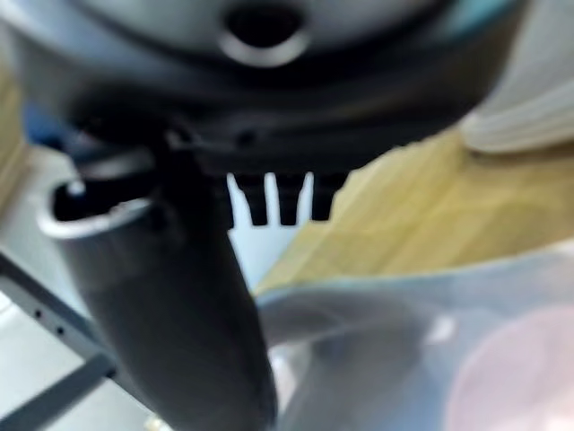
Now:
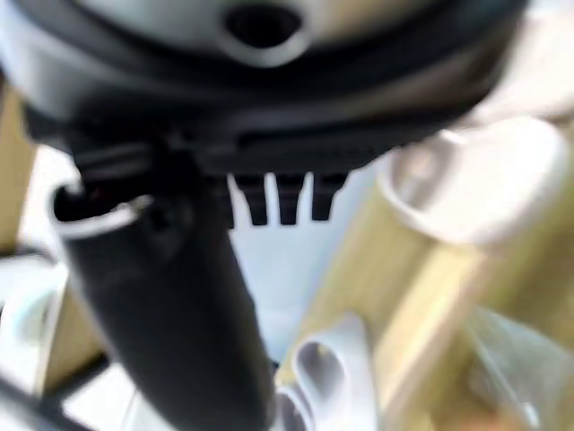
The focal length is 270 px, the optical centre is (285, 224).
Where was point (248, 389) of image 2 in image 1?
on the gripper
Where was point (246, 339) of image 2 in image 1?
on the gripper
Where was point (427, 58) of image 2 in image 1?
on the gripper
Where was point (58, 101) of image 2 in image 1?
on the gripper
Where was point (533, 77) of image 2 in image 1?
out of view
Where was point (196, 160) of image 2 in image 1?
on the gripper
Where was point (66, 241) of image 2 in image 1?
on the gripper
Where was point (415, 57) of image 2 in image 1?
on the gripper
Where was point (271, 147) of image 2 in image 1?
on the gripper
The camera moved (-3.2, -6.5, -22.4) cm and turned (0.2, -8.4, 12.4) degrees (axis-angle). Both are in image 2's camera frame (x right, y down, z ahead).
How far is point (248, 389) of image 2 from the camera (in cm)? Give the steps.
Match in image 1: it moves with the camera, so can't triangulate
Depth ~ 7.7 cm
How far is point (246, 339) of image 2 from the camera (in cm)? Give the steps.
Match in image 1: it moves with the camera, so can't triangulate
Depth ~ 7.1 cm
